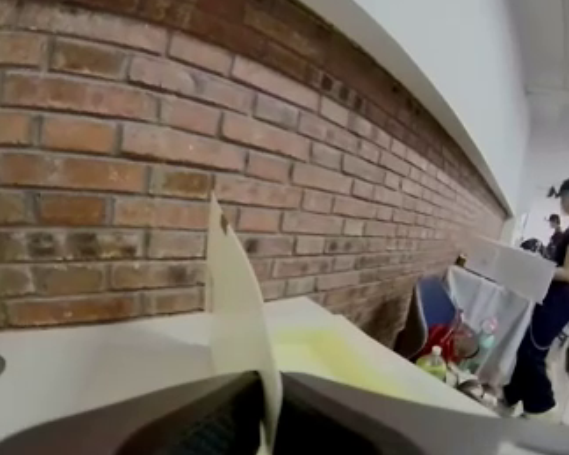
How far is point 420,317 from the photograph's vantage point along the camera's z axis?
2.875 feet

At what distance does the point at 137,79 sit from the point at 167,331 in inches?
17.31

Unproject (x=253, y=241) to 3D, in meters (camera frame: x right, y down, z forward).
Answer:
(-0.068, 0.031, 0.582)

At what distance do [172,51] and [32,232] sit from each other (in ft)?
1.212

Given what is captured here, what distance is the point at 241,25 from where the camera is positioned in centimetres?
44.0

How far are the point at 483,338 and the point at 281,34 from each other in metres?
1.264

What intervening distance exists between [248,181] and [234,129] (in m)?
0.109

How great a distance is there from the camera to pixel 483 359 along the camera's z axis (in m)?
0.918

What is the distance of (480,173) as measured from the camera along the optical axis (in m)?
1.701

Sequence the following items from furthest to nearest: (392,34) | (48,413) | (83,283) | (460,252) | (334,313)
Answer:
(460,252), (334,313), (392,34), (83,283), (48,413)

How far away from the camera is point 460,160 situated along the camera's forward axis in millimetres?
1402

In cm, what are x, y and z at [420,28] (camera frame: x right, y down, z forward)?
(35.7, -51.0, 56.8)

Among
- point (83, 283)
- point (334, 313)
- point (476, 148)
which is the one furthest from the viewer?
point (476, 148)

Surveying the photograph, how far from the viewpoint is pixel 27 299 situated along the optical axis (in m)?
0.304

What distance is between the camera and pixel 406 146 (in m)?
0.929

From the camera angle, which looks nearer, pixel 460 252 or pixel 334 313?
pixel 334 313

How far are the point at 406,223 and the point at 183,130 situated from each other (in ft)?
3.131

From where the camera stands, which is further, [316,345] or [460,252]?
[460,252]

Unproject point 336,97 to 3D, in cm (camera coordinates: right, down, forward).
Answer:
(13.5, -33.0, 64.2)

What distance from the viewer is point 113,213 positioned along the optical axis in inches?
14.92

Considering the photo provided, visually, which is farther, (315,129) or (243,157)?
(315,129)

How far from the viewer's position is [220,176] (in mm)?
494

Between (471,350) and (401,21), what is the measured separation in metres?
1.176
